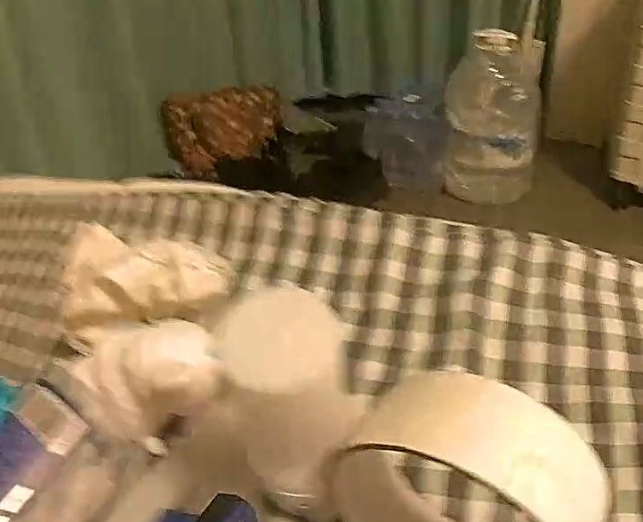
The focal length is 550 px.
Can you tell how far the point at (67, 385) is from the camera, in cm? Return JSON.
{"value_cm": 18.9}
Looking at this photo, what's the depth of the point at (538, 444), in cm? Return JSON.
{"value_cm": 11.8}
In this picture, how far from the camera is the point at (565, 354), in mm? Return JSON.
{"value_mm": 222}
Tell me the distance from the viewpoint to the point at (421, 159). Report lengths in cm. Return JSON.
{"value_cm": 145.7}
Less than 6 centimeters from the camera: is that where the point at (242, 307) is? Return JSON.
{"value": false}
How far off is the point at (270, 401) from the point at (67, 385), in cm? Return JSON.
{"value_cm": 10.6}
